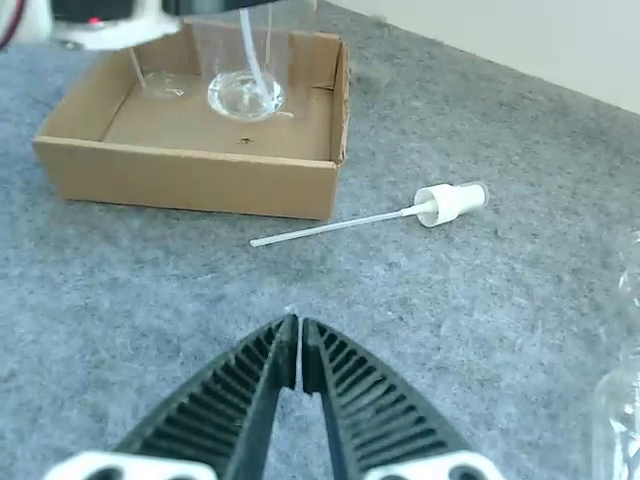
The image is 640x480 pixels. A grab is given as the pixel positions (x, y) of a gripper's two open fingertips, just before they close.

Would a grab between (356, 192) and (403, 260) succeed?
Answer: No

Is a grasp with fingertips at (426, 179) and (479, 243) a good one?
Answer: Yes

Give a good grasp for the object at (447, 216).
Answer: [[395, 190], [425, 244]]

